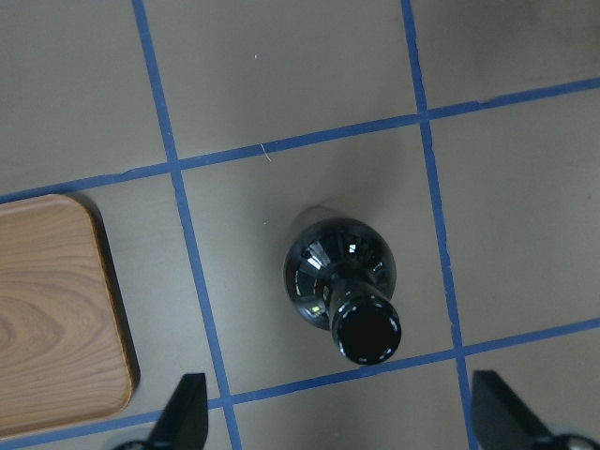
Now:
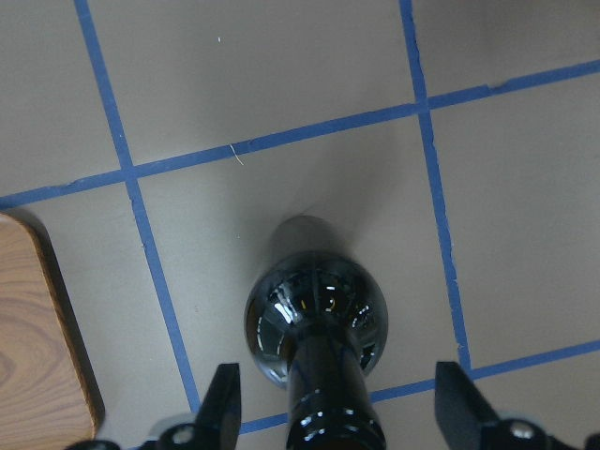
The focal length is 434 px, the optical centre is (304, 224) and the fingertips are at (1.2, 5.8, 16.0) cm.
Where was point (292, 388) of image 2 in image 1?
[330, 298]
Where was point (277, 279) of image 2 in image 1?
[309, 240]
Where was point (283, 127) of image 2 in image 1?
[305, 131]
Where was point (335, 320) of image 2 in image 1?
[357, 261]
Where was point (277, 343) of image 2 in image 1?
[312, 287]
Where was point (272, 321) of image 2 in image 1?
[306, 271]
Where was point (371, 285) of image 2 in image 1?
[385, 248]
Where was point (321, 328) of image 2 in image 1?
[347, 266]
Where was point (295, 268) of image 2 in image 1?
[323, 230]
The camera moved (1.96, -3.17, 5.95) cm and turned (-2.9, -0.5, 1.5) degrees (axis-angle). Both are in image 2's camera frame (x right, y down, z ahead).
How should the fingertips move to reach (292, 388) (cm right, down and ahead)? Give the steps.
Same point in image 1: (330, 298)
Lens distortion: small
Without the rotation = (330, 298) rotated by (2.9, 0.5, -1.5) degrees = (335, 275)
Shift in y = 275 - 388 = -113 px
Pixels from centre = 275 - 224 = 51 px
Depth = (focal length * move down - pixels from centre * move ahead) / shift = (434 * (-3.17) - 51 * 5.95) / (-113) = (-1375.78 - 303.45) / (-113) = -1679.23 / (-113) = 14.9 cm
Right of the camera = (x - centre x) * depth / focal length = (292 - 304) * 14.9 / 434 = -0.4 cm
Down from the camera = (y - centre y) * depth / focal length = (388 - 224) * 14.9 / 434 = 5.6 cm
Offset = (right, down, depth) - fingertips = (-0.4, 5.6, 14.9) - (1.2, 5.8, 16.0) = (-1.6, -0.2, -1.1) cm
If I closed now, would that point be between the fingertips? yes
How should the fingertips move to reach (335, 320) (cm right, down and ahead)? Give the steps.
Same point in image 1: (357, 261)
Lens distortion: small
Without the rotation = (357, 261) rotated by (2.9, 0.5, -1.5) degrees = (361, 238)
Shift in y = 238 - 320 = -82 px
Pixels from centre = 238 - 224 = 14 px
Depth = (focal length * move down - pixels from centre * move ahead) / shift = (434 * (-3.17) - 14 * 5.95) / (-82) = (-1375.78 - 83.3) / (-82) = -1459.08 / (-82) = 17.8 cm
Right of the camera = (x - centre x) * depth / focal length = (335 - 304) * 17.8 / 434 = 1.3 cm
Down from the camera = (y - centre y) * depth / focal length = (320 - 224) * 17.8 / 434 = 3.9 cm
Offset = (right, down, depth) - fingertips = (1.3, 3.9, 17.8) - (1.2, 5.8, 16.0) = (0.1, -1.9, 1.8) cm
If I closed now, would that point be between the fingertips? no
